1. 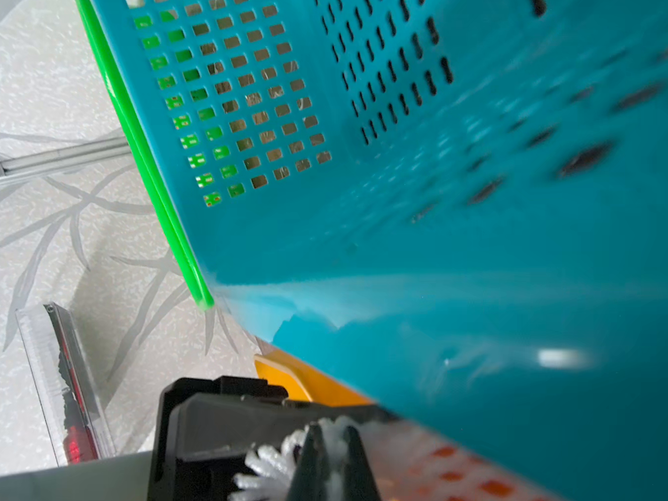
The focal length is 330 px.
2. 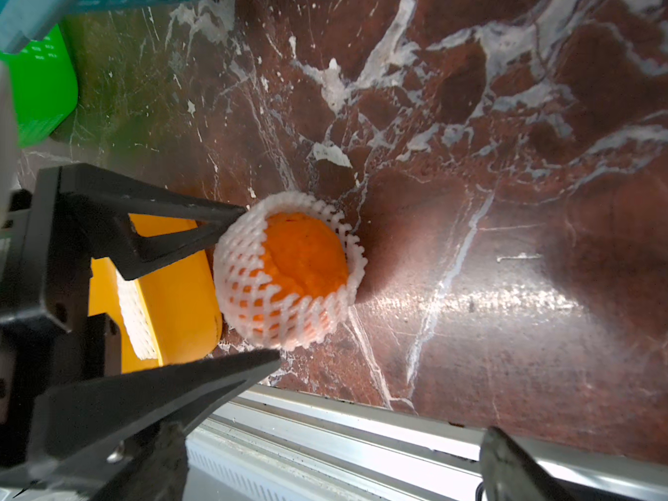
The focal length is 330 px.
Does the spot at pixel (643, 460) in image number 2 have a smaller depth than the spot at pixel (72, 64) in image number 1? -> yep
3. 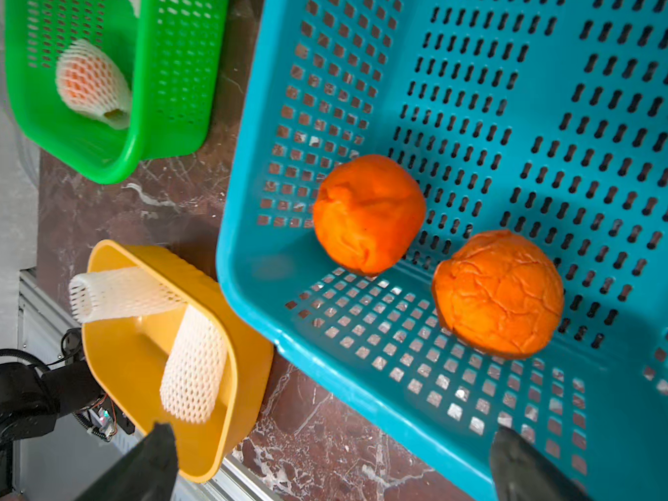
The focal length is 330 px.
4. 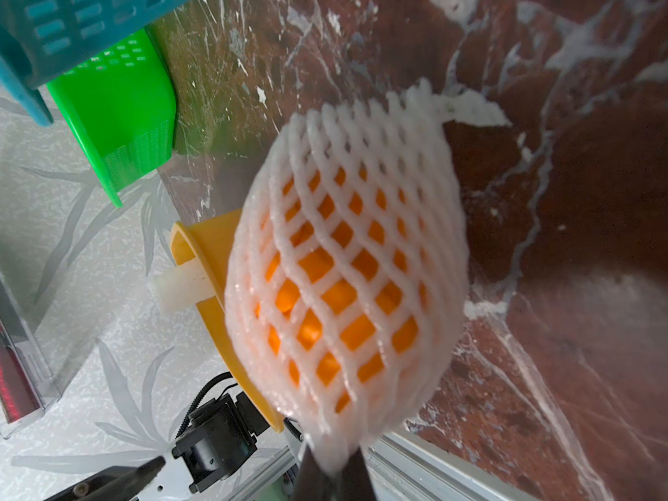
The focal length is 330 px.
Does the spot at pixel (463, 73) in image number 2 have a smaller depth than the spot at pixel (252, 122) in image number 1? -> yep
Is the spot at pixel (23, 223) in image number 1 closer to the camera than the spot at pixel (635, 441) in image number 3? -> nope
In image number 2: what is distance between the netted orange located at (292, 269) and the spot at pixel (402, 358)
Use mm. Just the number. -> 89
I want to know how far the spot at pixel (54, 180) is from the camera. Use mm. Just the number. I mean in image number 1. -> 744
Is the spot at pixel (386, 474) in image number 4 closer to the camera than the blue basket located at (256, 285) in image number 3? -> nope
